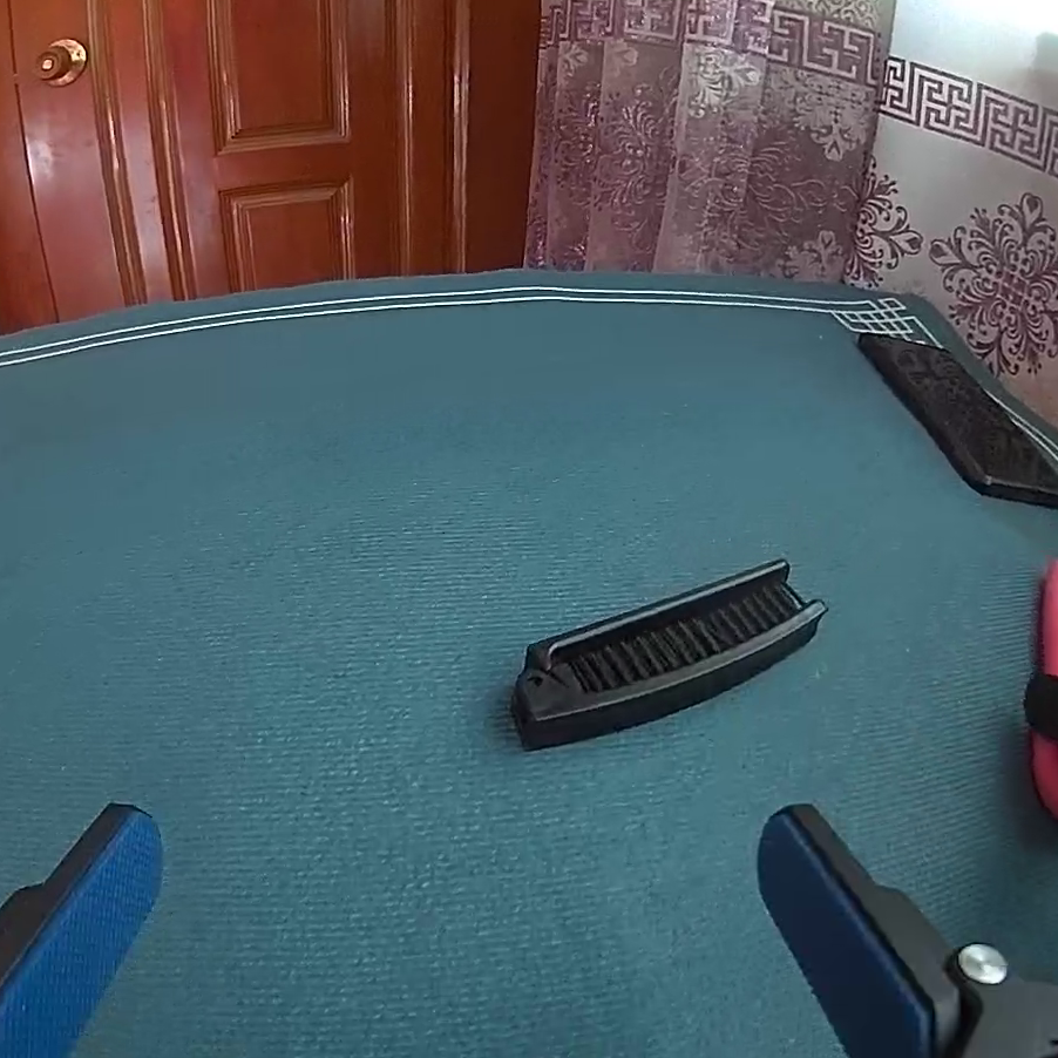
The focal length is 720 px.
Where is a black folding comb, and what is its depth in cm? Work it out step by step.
Position in the image: (667, 653)
Endpoints: (648, 604), (684, 708)
Size in pixels = sqrt((684 - 648)^2 + (708 - 604)^2) = 110 px
Actual size: about 3.0 cm
Depth = focal length * actual size / size in pixels = 720 * 3.0 / 110 = 19.6 cm
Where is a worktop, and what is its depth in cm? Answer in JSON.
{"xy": [263, 554], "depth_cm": 23.3}
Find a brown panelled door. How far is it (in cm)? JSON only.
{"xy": [263, 38], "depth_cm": 71.7}
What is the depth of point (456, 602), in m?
0.220
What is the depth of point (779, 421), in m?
0.303
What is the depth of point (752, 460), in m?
0.279
